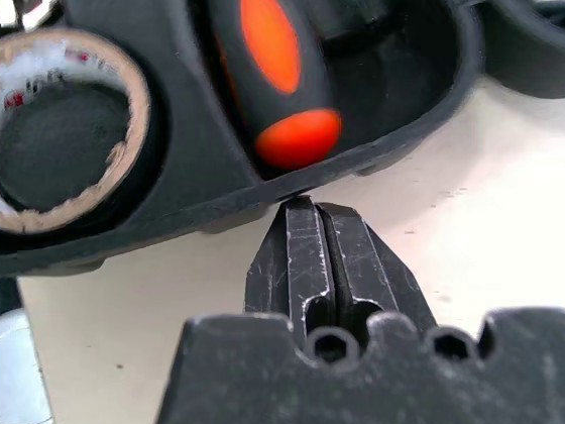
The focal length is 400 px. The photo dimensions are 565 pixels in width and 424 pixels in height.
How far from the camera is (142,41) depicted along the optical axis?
0.104 meters

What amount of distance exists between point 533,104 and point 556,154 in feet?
0.058

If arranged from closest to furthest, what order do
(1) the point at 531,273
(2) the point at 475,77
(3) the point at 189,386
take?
(3) the point at 189,386, (2) the point at 475,77, (1) the point at 531,273

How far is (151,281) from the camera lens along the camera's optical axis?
0.382 feet

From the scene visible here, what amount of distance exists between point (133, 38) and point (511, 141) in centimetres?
11.4

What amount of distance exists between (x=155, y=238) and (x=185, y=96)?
38mm

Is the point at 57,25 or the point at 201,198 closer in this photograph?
the point at 201,198

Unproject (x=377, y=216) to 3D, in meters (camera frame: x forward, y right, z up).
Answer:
(0.119, 0.029, -0.001)

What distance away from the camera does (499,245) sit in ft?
0.378

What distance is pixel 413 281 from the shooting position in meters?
0.070

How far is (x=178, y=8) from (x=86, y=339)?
0.310 ft

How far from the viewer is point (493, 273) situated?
113 millimetres

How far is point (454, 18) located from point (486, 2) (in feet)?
0.049

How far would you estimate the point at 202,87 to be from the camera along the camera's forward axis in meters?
0.099

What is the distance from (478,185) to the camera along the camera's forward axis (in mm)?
120

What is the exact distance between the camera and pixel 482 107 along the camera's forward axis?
0.409 feet

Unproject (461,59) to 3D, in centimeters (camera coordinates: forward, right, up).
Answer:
(9.4, 4.3, 3.7)

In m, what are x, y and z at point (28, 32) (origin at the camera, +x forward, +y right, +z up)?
(0.101, -0.065, 0.046)

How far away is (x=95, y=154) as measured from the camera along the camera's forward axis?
4.19 inches

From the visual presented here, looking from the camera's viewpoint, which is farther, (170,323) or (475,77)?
(170,323)

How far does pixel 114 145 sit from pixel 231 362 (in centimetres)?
7.9

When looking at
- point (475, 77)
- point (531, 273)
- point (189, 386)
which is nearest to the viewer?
point (189, 386)

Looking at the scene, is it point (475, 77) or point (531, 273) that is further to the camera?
point (531, 273)
